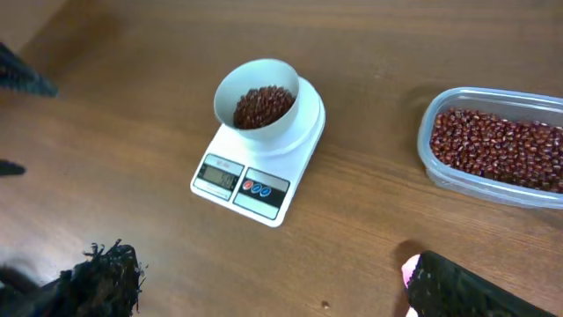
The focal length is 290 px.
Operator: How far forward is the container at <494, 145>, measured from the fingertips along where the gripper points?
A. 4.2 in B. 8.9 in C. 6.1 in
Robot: B
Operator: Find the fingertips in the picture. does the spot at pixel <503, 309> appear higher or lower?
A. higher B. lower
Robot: B
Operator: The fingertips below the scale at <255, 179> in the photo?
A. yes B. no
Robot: A
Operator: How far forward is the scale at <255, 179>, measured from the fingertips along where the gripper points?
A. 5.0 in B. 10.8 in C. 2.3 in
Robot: B
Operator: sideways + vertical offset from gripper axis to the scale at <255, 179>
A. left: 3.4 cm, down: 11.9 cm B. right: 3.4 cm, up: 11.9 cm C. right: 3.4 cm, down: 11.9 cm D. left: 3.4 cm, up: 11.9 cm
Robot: A
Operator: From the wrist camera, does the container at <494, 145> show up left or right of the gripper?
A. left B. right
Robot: B
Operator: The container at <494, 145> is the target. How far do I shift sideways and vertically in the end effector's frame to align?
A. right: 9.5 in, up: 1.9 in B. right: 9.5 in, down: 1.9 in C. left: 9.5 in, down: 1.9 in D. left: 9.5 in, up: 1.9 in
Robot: B
